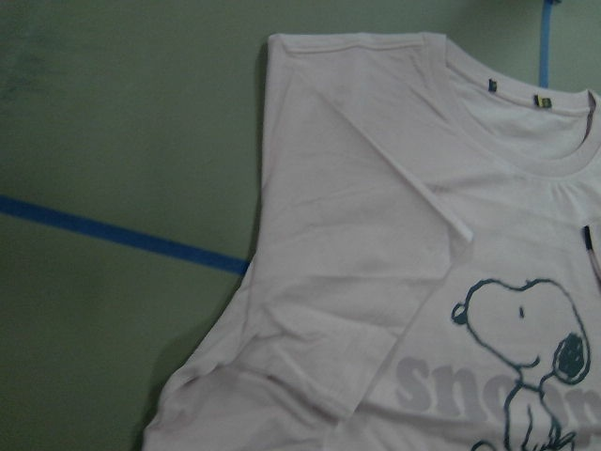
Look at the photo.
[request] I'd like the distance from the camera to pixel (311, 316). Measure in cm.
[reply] Depth: 29.5 cm.
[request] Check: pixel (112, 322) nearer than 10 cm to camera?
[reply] No
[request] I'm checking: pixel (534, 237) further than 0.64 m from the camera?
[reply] No
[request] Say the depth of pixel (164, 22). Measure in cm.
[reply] 31.5 cm from the camera.
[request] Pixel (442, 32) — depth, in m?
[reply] About 0.389 m from the camera.
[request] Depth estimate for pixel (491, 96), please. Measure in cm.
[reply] Maybe 38.9 cm.
